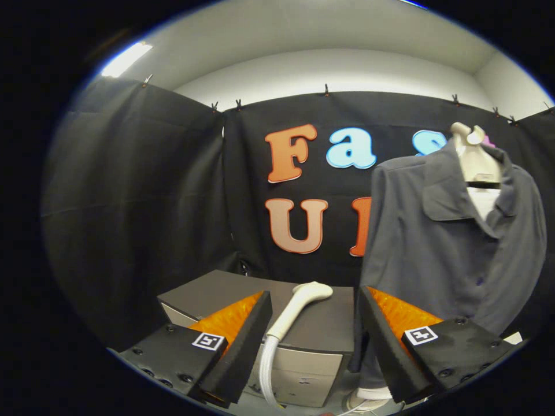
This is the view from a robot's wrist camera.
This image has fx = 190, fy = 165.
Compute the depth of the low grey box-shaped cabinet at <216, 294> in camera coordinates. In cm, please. Around 51.9 cm.
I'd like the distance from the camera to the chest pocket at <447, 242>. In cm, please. Around 20.6 cm.
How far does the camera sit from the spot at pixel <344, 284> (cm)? Around 89.3 cm.
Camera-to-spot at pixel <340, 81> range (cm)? Around 96.1 cm.
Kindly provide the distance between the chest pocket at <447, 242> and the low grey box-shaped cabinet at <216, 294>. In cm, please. Around 61.7 cm.
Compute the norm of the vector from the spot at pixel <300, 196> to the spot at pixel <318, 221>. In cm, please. Around 17.8 cm.
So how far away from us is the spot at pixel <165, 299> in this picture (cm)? Around 44.8 cm.
